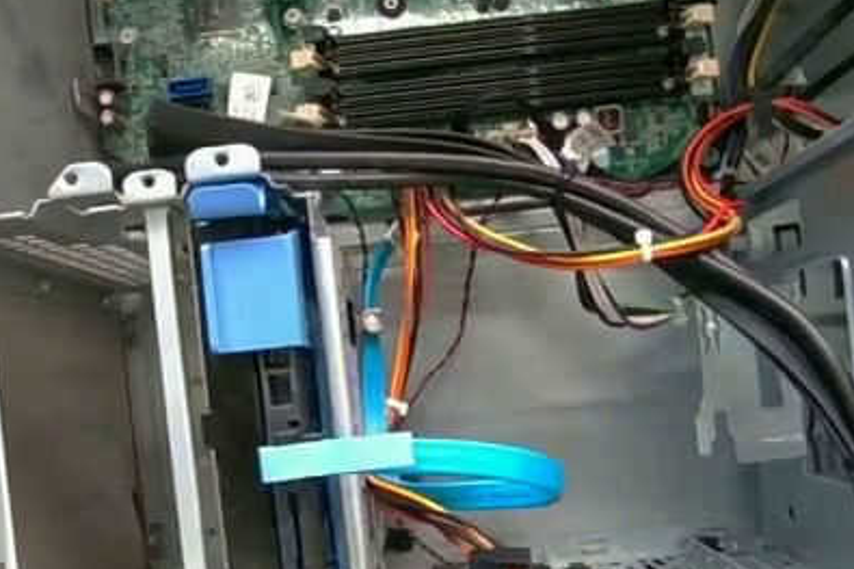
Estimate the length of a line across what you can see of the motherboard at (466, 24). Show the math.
True span: about 24.3 cm
Opposite edges: (91, 24), (708, 24)
Apparent span = 708 - 91 = 617 px
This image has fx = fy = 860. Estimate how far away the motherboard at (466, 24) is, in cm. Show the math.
Depth = focal length * true span / apparent span = 860 * 24.3 / 617 = 33.9 cm
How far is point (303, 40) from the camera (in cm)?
34.1
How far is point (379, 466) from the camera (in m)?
0.19
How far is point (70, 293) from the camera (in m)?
0.30
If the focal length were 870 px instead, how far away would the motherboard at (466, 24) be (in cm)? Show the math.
Depth = focal length * true span / apparent span = 870 * 24.3 / 617 = 34.3 cm
